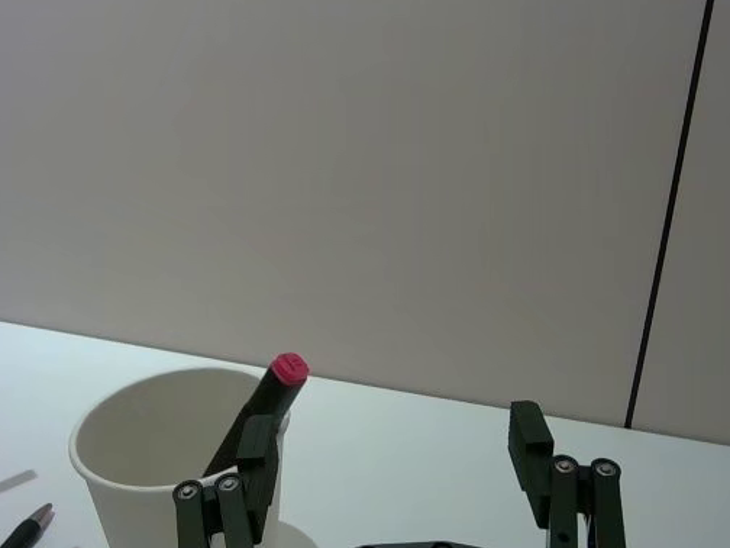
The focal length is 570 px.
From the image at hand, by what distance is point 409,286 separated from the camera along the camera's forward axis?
1.464 feet

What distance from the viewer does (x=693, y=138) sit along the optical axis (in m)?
0.344

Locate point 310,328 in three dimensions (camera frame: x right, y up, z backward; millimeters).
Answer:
(-46, -46, -491)

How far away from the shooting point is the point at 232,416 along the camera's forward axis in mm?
294

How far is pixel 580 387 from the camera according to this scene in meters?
0.439

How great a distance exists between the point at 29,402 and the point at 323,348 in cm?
24.4

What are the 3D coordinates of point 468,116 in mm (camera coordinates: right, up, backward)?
(70, 106, -380)

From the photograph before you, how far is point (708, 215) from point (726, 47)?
0.103m

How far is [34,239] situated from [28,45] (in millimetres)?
178

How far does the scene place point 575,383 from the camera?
0.439 m

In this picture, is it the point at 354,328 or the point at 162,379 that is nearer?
the point at 162,379

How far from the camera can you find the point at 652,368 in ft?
1.363

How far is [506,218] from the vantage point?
1.315ft

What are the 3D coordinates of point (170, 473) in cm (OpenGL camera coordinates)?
(-9.7, -10.0, -29.0)

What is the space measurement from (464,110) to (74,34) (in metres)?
0.309

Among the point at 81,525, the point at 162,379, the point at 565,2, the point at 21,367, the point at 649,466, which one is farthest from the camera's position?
the point at 21,367

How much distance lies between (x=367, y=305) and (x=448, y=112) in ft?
0.547

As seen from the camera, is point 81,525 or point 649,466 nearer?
point 81,525

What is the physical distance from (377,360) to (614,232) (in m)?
0.214

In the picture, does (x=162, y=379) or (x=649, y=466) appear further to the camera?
(x=649, y=466)

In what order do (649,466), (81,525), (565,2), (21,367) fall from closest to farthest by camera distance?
1. (565,2)
2. (81,525)
3. (649,466)
4. (21,367)

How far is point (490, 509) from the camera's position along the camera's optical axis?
0.379 m

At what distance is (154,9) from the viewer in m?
0.415
